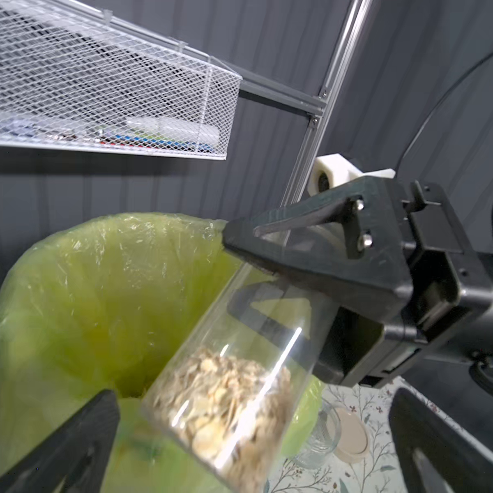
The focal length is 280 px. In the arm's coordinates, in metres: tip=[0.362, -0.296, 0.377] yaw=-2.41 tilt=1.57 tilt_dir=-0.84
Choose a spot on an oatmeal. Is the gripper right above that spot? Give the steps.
Oatmeal: pixel (225, 405)
Where the gripper would land: (252, 402)
Offset right in the picture ≈ -0.009 m
Offset up in the picture ≈ -0.003 m
Picture right, in the arm's axes = (cos(yaw), sin(yaw)) = (cos(-2.41), sin(-2.41)) = (-0.744, -0.668)
Picture up, in the arm's axes = (-sin(yaw), cos(yaw)) = (0.668, -0.744)
Move = offset right × picture right + offset up × picture up = -0.009 × (-0.744, -0.668) + (-0.003) × (0.668, -0.744) = (0.005, 0.008) m
Target = tip + move = (0.362, -0.296) + (0.005, 0.008) = (0.367, -0.288) m
Length of the move = √(0.005² + 0.008²) = 0.009 m
Lined up (within 0.02 m)? 0.009 < 0.02, so yes
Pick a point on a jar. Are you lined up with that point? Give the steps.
Jar: pixel (233, 346)
Where the gripper would land: (252, 402)
Offset right in the picture ≈ -0.009 m
Offset up in the picture ≈ 0.014 m
Picture right, in the arm's axes = (cos(yaw), sin(yaw)) = (cos(-2.41), sin(-2.41)) = (-0.744, -0.668)
Picture up, in the arm's axes = (-sin(yaw), cos(yaw)) = (0.668, -0.744)
Move = offset right × picture right + offset up × picture up = -0.009 × (-0.744, -0.668) + 0.014 × (0.668, -0.744) = (0.016, -0.004) m
Target = tip + move = (0.362, -0.296) + (0.016, -0.004) = (0.378, -0.300) m
Length of the move = √(0.016² + (-0.004)²) = 0.016 m
Lined up (within 0.02 m)? 0.016 < 0.02, so yes
